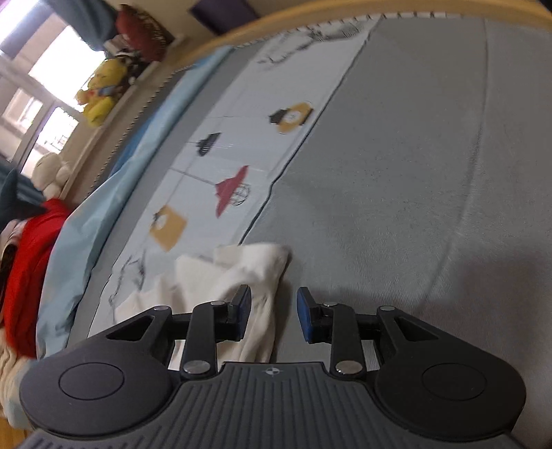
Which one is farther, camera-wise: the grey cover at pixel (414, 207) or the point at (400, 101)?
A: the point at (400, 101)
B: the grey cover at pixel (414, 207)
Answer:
A
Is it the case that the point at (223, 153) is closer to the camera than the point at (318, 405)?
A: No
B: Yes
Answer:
A
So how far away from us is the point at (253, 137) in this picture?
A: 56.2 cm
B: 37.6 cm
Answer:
B
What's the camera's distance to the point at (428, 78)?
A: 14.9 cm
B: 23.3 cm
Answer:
B
